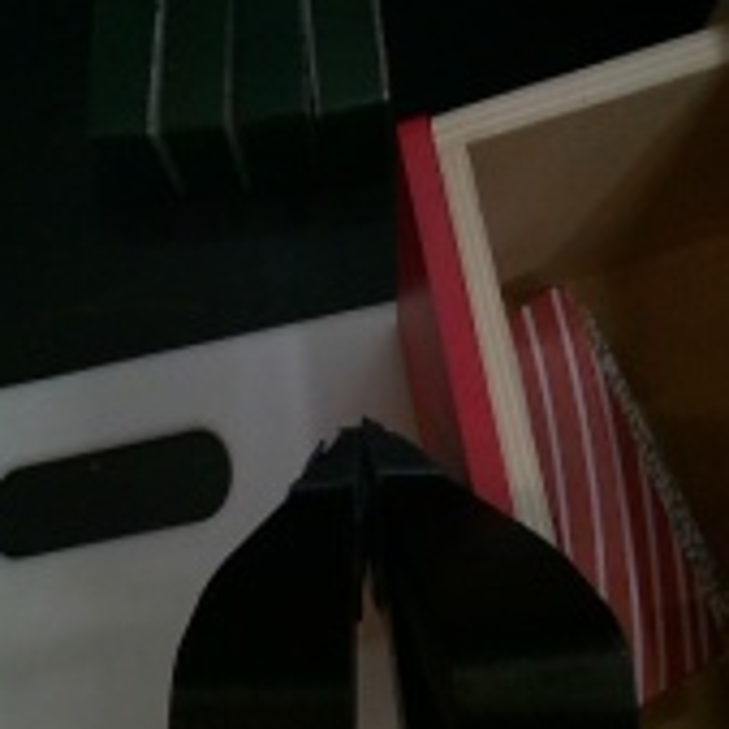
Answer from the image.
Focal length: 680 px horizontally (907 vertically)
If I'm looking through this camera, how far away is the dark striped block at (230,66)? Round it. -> Around 19 cm
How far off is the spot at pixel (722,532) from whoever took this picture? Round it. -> Around 18 cm
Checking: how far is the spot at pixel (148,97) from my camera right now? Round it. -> Around 19 cm
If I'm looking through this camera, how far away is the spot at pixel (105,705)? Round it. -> Around 19 cm
